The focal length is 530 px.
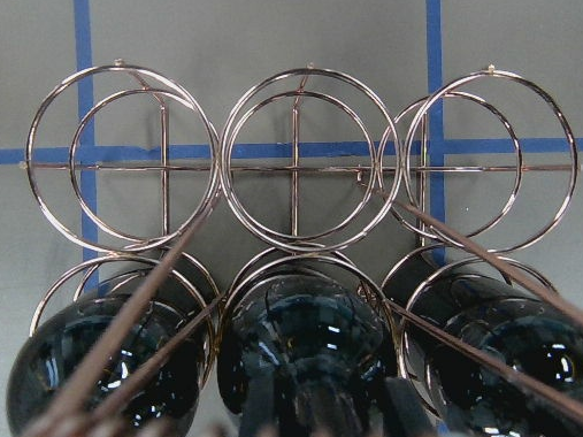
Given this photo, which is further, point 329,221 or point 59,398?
point 329,221

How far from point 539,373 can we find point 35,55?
0.345 m

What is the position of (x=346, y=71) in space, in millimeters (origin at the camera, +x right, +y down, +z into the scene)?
(37, -100, 359)

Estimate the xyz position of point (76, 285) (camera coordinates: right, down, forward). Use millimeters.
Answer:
(-145, 45, 359)

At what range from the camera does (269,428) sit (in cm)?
12.5

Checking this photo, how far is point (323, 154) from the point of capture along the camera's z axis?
0.361 m

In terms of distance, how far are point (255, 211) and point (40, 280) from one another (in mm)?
152

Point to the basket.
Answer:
(293,167)

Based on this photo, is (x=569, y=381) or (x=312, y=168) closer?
(x=569, y=381)

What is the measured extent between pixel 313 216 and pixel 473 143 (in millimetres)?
122

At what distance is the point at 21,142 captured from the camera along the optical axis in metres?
0.353

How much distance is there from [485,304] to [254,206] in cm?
17.5

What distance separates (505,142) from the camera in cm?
36.7

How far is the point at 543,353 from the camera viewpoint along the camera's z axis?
0.202 meters

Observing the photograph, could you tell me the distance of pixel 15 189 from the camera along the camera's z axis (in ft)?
1.164

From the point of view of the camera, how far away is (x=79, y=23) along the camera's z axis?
350mm

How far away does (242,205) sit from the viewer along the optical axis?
357 mm

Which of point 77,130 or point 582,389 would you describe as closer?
point 582,389
